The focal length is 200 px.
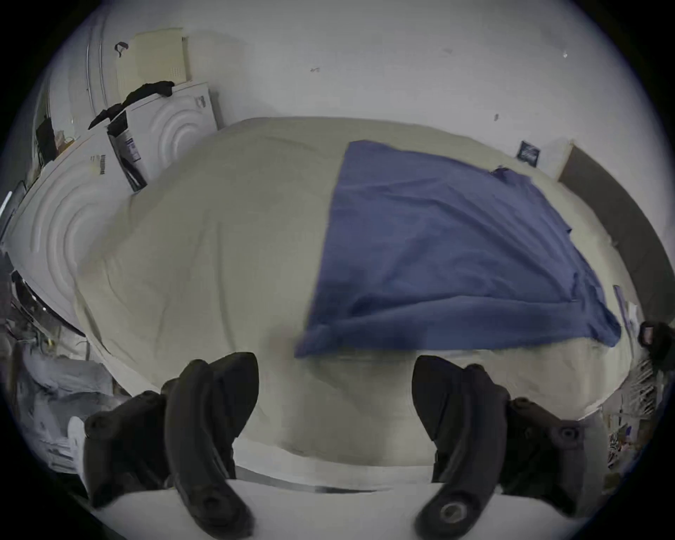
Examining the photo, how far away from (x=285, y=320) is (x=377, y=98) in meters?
1.09

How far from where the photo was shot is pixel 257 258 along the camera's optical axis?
23.1cm

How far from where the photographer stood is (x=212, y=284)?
20.9 centimetres

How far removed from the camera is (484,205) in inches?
12.08

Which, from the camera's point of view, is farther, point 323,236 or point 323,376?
point 323,236

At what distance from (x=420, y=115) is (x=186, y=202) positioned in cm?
107.5

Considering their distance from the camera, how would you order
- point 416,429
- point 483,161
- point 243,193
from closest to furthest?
point 416,429, point 243,193, point 483,161

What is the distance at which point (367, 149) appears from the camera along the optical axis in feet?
1.36

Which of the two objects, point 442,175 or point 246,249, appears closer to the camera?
point 246,249

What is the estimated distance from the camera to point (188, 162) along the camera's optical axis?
48.1cm

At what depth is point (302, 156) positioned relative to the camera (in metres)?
0.41

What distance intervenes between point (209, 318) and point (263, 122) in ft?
3.12

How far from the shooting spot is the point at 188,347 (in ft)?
0.53

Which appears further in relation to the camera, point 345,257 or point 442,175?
point 442,175

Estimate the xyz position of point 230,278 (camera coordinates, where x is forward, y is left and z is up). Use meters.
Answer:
(0.214, 0.127, -0.009)

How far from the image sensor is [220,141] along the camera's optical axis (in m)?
0.58

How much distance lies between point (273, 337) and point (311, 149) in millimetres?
454

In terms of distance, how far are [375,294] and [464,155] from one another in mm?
650

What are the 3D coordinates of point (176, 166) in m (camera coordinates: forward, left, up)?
(0.486, 0.570, 0.369)

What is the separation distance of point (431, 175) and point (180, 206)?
20.57 inches

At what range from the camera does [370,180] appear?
12.97 inches

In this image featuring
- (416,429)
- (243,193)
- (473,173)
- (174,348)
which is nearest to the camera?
(416,429)

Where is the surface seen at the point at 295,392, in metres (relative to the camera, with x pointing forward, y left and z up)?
(0.146, 0.036, -0.103)
